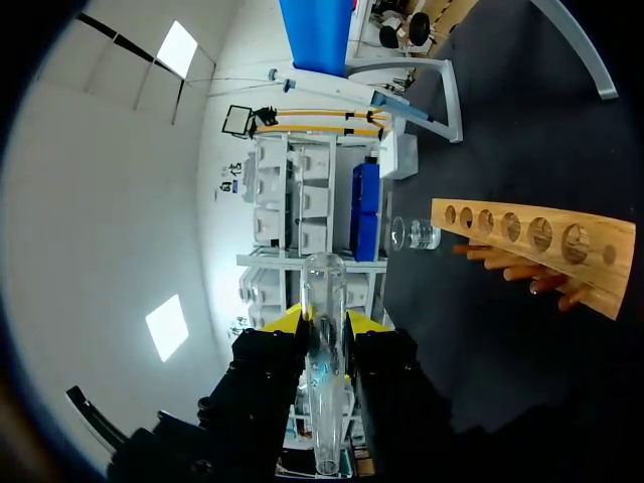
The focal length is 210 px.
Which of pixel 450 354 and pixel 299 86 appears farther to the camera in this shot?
pixel 450 354

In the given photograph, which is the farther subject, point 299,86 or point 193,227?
point 193,227

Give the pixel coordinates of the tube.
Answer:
(325, 382)

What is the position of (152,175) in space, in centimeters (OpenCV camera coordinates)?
(-167.3, -57.1, 147.5)

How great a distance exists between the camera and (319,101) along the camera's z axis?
6.877 feet

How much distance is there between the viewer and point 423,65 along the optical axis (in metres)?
0.25

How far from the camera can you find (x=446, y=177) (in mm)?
336

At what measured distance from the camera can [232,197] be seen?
7.615ft

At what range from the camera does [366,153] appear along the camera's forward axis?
220.0cm

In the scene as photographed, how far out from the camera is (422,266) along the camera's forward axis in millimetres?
438

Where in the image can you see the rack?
(533, 243)

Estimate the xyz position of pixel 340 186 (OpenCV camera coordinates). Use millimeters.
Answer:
(159, -534, 2308)

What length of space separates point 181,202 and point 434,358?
2.62 m

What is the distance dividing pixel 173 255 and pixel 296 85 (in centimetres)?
241.6

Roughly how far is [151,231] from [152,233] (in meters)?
0.02

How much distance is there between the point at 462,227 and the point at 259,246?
7.793ft

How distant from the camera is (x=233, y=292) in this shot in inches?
99.48

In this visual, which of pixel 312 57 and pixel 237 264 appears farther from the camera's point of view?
pixel 237 264

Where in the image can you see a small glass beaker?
(416, 233)

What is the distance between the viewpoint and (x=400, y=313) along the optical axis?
54.2cm
